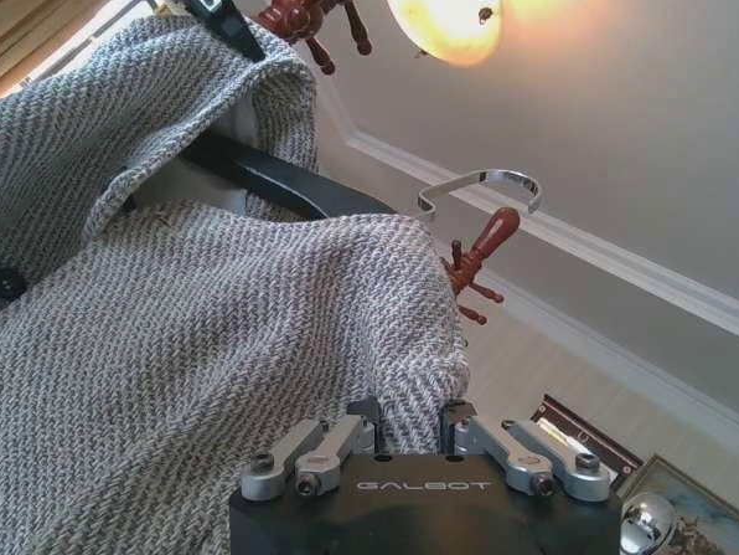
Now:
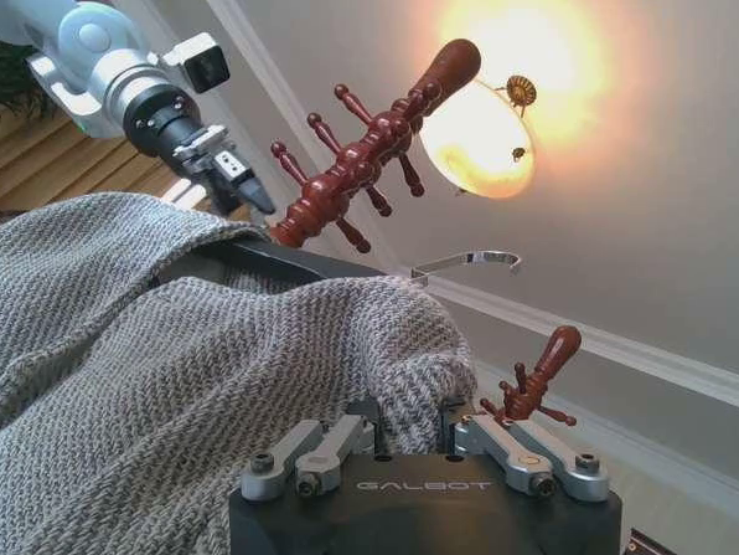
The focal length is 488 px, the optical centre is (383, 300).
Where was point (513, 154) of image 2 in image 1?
[480, 15]
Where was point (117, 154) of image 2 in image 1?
out of view
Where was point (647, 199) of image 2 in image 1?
[610, 82]
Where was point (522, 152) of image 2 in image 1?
[489, 13]
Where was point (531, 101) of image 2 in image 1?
out of view
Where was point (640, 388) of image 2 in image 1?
[572, 272]
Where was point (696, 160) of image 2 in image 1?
[665, 43]
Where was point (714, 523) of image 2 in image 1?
[614, 392]
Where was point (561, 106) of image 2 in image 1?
out of view
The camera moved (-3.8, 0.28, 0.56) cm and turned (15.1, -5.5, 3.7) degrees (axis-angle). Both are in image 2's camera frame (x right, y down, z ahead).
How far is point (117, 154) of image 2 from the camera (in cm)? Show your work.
Same point in image 1: out of view, so can't triangulate
Depth ≈ 437.0 cm
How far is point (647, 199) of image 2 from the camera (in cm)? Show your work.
Same point in image 1: (610, 82)
Lens distortion: small
Without the rotation = (610, 82) rotated by (-15.1, 5.5, -3.7) degrees = (638, 202)
Disparity in x = 638 − 647 = -9 px, too small to triangulate
Depth ≈ 205.4 cm
